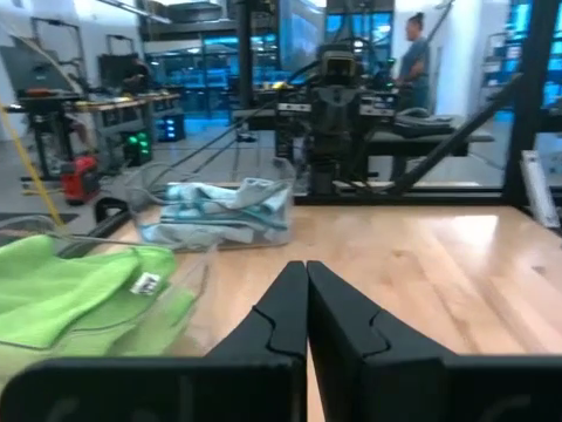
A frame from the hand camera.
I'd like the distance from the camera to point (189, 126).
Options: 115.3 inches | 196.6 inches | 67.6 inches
196.6 inches
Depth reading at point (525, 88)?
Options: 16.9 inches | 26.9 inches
26.9 inches
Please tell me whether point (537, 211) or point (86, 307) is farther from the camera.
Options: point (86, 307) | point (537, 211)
point (537, 211)
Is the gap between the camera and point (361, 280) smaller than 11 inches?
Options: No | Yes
No
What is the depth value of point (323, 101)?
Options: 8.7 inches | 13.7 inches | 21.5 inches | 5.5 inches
21.5 inches
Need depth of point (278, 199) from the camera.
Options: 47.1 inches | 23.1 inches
23.1 inches
